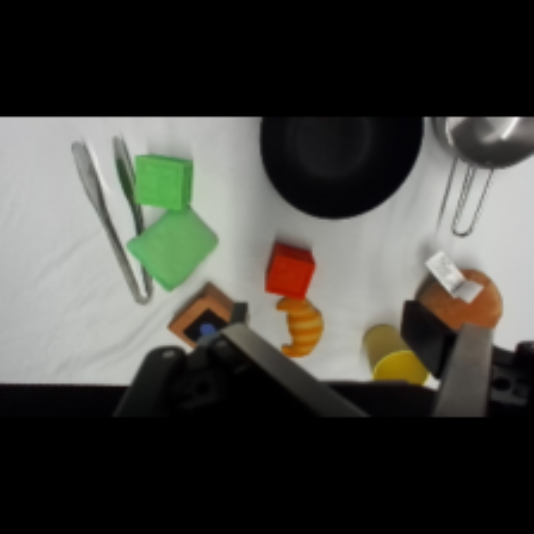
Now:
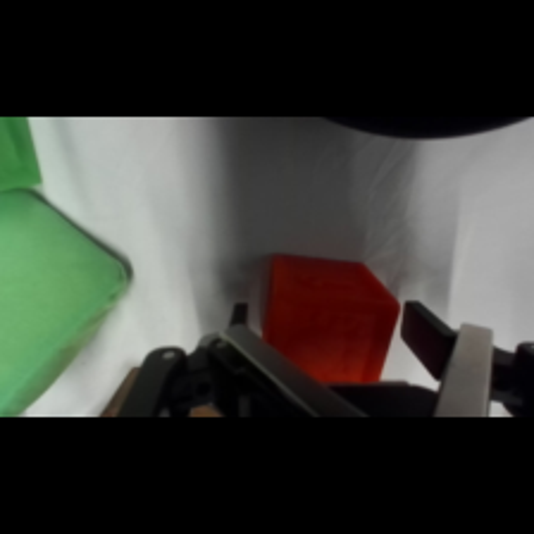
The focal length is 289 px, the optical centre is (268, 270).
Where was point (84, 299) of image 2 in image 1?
[204, 248]
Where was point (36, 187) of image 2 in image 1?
[189, 203]
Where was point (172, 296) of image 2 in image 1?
[231, 253]
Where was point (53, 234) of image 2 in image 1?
[195, 223]
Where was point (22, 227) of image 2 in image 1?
[186, 219]
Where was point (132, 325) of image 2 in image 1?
[211, 263]
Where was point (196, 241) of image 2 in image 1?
[245, 233]
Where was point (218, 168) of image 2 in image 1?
[259, 207]
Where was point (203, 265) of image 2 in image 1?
[246, 243]
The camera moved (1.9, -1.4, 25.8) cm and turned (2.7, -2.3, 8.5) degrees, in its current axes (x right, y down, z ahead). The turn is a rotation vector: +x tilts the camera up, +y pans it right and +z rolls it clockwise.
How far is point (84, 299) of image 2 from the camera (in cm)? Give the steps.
In image 1: (204, 248)
Lens distortion: small
Without the rotation = (204, 248) rotated by (-2.7, 2.3, -8.5) degrees = (215, 270)
Disparity in x = 215 - 84 = 131 px
Pixels from centre = 215 - 268 = -53 px
Depth = (focal length * move right - pixels from centre * move ahead) / disparity = (289 * 1.9 - (-53) * 25.8) / 131 = (549.1 - (-1367.4)) / 131 = 1916.5 / 131 = 14.6 cm
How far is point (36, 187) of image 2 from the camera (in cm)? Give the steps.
In image 1: (189, 203)
Lens distortion: small
Without the rotation = (189, 203) rotated by (-2.7, 2.3, -8.5) degrees = (194, 229)
Disparity in x = 194 - 36 = 158 px
Pixels from centre = 194 - 268 = -74 px
Depth = (focal length * move right - pixels from centre * move ahead) / disparity = (289 * 1.9 - (-74) * 25.8) / 158 = (549.1 - (-1909.2)) / 158 = 2458.3 / 158 = 15.6 cm
